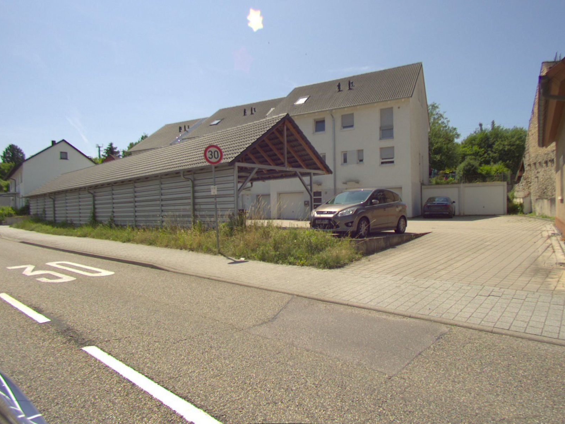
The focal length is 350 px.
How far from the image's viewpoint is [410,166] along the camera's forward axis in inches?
961

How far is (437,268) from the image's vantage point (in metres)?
7.53

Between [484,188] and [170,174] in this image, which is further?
[484,188]

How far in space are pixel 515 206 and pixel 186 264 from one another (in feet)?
86.6

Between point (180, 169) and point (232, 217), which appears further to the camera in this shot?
point (180, 169)

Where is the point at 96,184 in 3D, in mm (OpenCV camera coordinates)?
(-10676, -1559, 20318)

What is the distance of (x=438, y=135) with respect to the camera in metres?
46.7

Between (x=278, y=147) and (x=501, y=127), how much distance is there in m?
80.3

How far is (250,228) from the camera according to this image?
1090 centimetres

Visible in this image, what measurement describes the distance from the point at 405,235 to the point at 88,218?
2000 cm

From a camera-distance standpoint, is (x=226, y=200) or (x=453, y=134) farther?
(x=453, y=134)

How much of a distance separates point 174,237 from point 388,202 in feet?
25.7

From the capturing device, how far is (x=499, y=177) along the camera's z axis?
3139 cm

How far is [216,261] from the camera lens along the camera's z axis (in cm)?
962

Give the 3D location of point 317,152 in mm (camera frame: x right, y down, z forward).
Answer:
(1590, -2614, 16028)

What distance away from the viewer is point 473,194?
1064 inches

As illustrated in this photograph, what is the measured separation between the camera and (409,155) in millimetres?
24401

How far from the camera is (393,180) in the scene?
81.8 ft

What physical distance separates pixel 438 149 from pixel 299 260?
143ft

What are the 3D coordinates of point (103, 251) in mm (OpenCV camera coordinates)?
(-6398, 1375, 12627)

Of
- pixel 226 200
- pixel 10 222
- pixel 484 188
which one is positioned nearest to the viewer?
pixel 226 200

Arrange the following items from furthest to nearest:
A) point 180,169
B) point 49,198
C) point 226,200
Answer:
point 49,198
point 180,169
point 226,200

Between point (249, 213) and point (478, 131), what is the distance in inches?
3298
